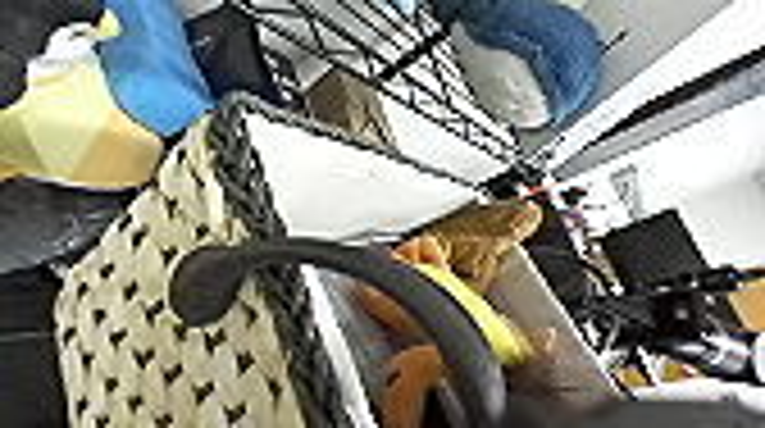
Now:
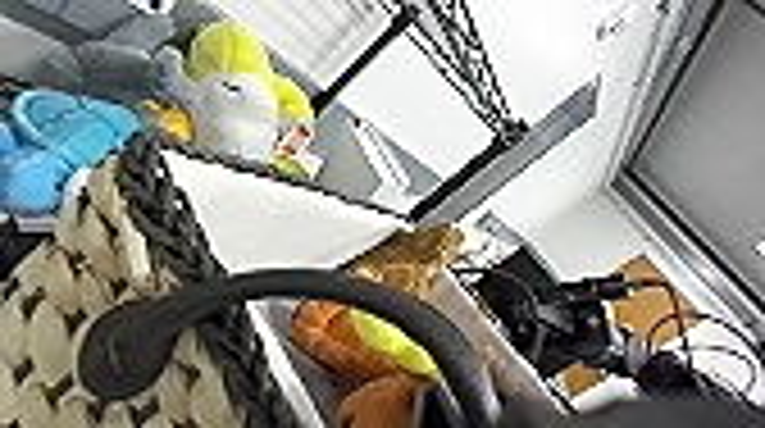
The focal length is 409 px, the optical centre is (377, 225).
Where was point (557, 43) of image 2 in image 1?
out of view
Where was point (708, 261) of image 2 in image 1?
out of view
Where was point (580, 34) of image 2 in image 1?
out of view
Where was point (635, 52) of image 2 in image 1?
out of view
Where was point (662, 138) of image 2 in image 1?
out of view
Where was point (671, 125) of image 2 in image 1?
out of view
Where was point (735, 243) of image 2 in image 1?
out of view
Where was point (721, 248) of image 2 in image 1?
out of view
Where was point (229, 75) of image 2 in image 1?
out of view
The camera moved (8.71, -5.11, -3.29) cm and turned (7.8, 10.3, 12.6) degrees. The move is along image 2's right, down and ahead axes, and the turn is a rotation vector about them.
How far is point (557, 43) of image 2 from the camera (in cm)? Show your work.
Match in image 1: out of view, so can't triangulate
Depth ≈ 124.4 cm
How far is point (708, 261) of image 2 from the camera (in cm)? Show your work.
Match in image 1: out of view, so can't triangulate
Depth ≈ 330.9 cm
